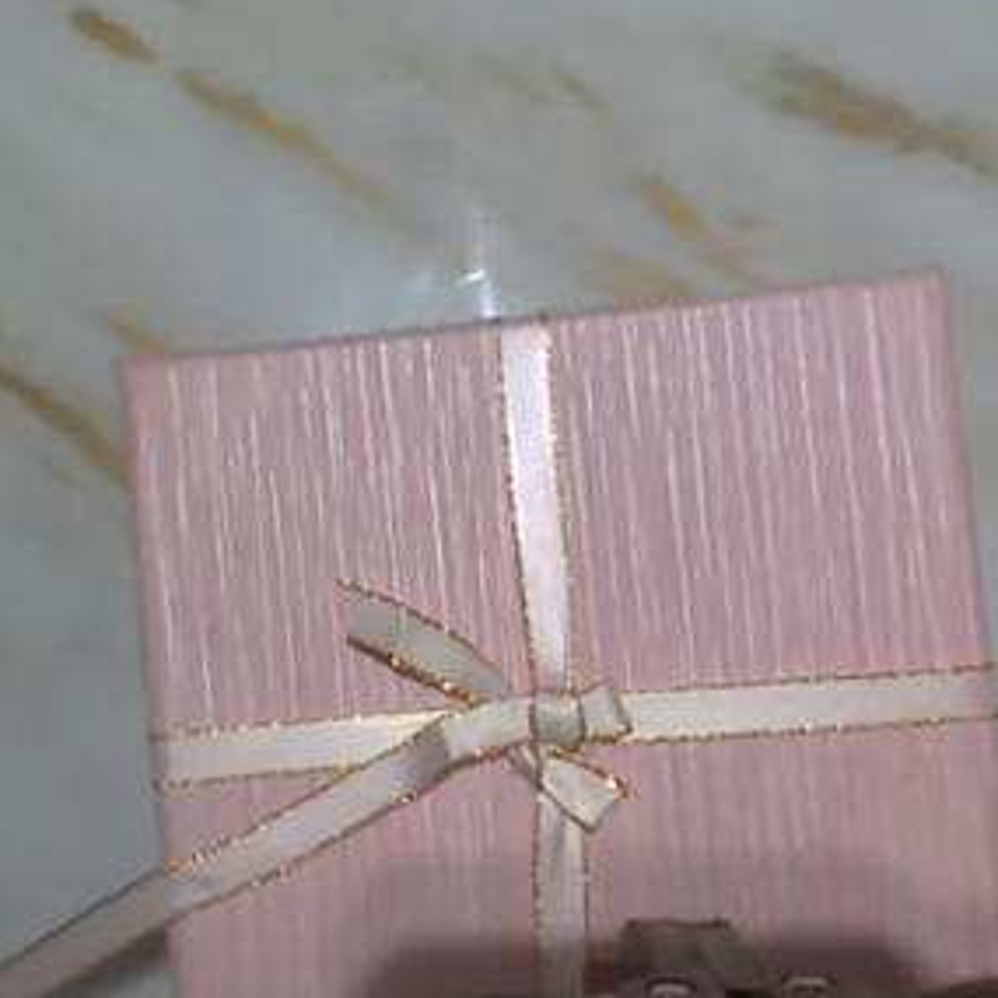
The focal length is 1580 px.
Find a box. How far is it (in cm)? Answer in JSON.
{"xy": [642, 499], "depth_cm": 28.3}
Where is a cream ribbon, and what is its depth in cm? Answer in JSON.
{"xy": [393, 754], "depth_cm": 27.9}
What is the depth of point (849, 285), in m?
0.282
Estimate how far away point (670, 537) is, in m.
0.282
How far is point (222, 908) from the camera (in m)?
0.279
